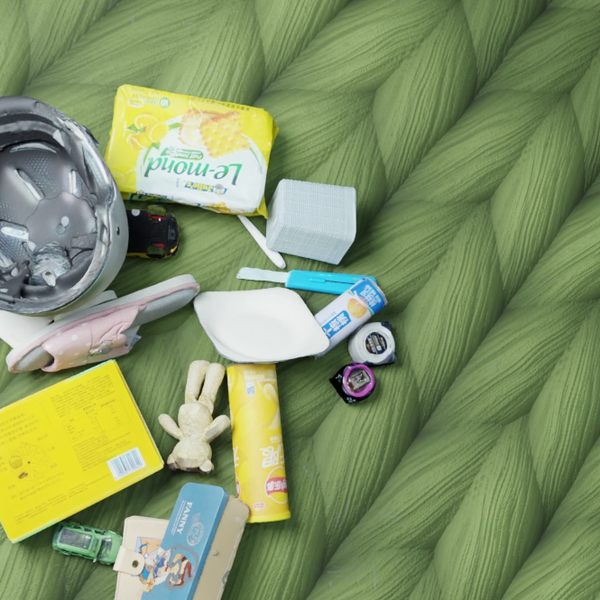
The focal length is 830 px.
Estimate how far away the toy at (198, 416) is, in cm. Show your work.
Opposite edges: (216, 362), (175, 470)
Actual size parallel to the image plane ≈ 15.6 cm
Size in the image = sqrt((216 - 175)^2 + (470 - 362)^2) = 116 px
Distance from the camera = focal length * actual size / size in the image = 830 * 15.6 / 116 = 111.6 cm
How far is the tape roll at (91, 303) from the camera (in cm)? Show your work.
Opposite edges: (53, 318), (115, 292)
Actual size parallel to the image plane ≈ 8.8 cm
Size in the image = sqrt((115 - 53)^2 + (318 - 292)^2) = 67 px
Distance from the camera = focal length * actual size / size in the image = 830 * 8.8 / 67 = 109.0 cm
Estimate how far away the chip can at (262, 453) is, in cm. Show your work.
Opposite edges: (249, 363), (265, 522)
Actual size parallel to the image plane ≈ 21.6 cm
Size in the image = sqrt((265 - 249)^2 + (522 - 363)^2) = 160 px
Distance from the camera = focal length * actual size / size in the image = 830 * 21.6 / 160 = 112.0 cm
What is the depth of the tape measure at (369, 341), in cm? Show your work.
Opposite edges: (347, 344), (396, 344)
Actual size parallel to the image plane ≈ 7.1 cm
Size in the image = 396 - 347 = 49 px
Distance from the camera = focal length * actual size / size in the image = 830 * 7.1 / 49 = 120.3 cm
